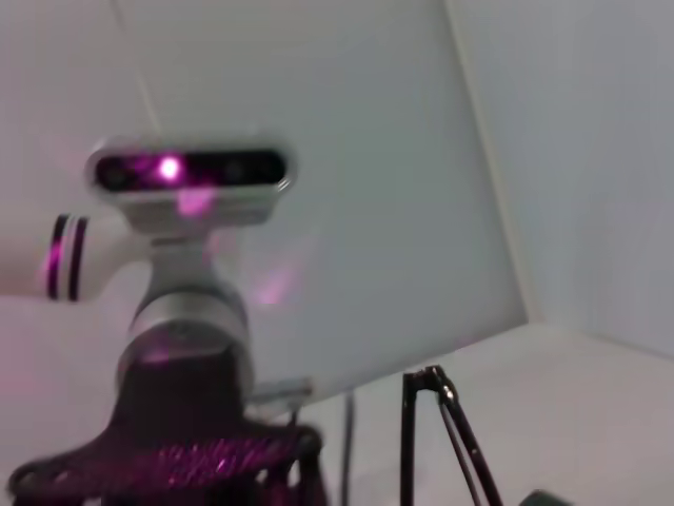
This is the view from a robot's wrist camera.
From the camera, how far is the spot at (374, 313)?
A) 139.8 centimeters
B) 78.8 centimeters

B)

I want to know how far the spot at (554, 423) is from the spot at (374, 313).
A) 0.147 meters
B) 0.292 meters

B)

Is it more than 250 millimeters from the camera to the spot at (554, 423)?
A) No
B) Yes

B)

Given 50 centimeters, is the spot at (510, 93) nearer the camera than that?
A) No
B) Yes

A)

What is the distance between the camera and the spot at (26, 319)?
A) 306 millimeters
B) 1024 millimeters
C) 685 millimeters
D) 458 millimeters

C)

